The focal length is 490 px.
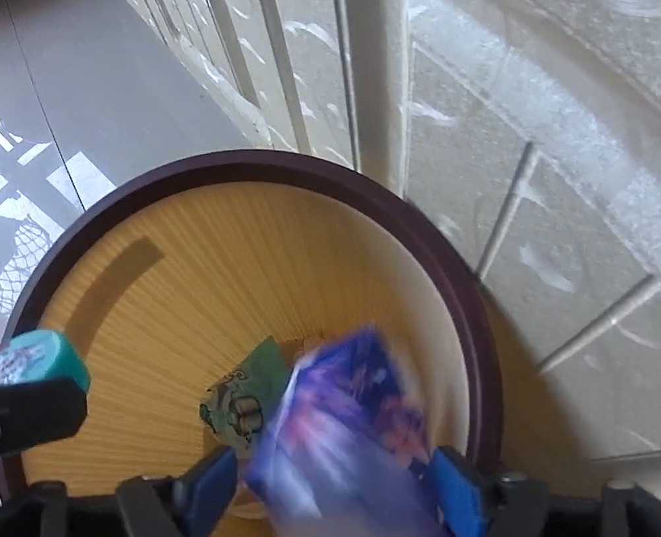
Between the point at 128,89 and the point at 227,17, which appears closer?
the point at 227,17

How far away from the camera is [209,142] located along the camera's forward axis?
1.907 ft

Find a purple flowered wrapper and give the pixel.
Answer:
[347,443]

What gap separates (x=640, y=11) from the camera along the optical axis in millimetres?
66

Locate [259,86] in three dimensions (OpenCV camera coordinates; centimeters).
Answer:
(-4.9, -12.9, 32.9)

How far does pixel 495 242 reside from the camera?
0.566 feet

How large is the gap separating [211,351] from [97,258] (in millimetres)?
164

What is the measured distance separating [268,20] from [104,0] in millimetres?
782

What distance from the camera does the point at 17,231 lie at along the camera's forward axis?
0.574 meters

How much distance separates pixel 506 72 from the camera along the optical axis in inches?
4.53

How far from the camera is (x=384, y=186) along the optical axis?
0.792 feet

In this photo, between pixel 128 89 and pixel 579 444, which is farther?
pixel 128 89

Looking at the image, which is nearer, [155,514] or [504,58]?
[155,514]

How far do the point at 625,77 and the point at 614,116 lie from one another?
12 millimetres

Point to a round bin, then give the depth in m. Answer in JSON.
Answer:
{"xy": [260, 165], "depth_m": 0.237}

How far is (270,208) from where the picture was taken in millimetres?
264

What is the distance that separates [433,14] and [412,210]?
0.332 ft

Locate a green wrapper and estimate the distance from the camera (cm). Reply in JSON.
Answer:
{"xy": [244, 394], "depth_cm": 38.6}

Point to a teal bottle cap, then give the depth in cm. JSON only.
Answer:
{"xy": [26, 360], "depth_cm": 13.6}

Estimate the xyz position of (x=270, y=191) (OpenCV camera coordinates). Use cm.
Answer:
(-3.1, -4.0, 25.0)

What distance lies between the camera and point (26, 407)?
108 millimetres
